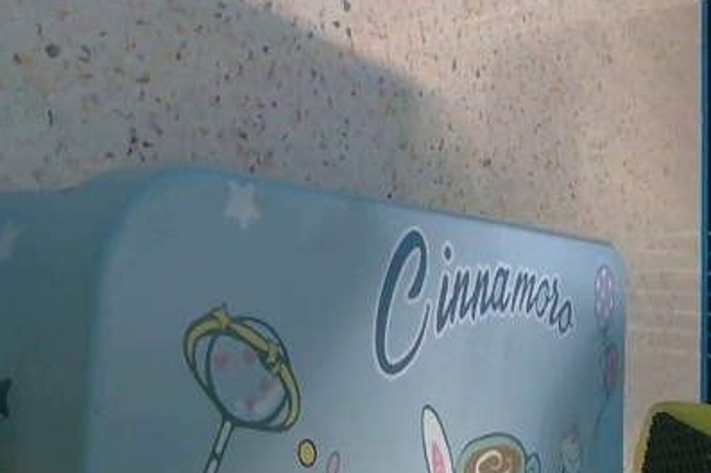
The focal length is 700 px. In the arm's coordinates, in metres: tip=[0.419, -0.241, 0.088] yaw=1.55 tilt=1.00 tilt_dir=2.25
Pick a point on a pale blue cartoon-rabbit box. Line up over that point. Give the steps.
Pale blue cartoon-rabbit box: pixel (230, 391)
Where the gripper would land: (288, 436)
Error right in the picture ~ -0.012 m
Error up in the picture ~ 0.008 m
Picture right, in the arm's axes = (cos(yaw), sin(yaw)) = (cos(1.55), sin(1.55)) = (0.021, 1.000)
Picture up, in the arm's axes = (-sin(yaw), cos(yaw)) = (-1.000, 0.021)
Move = error right * picture right + error up * picture up = -0.012 * (0.021, 1.000) + 0.008 * (-1.000, 0.021) = (-0.008, -0.012) m
Goal = tip + move = (0.419, -0.241) + (-0.008, -0.012) = (0.411, -0.253) m
Distance to move = sqrt((-0.008)**2 + (-0.012)**2) = 0.014 m
Lined up before the move (within 0.02 m)? 0.014 < 0.02, so yes
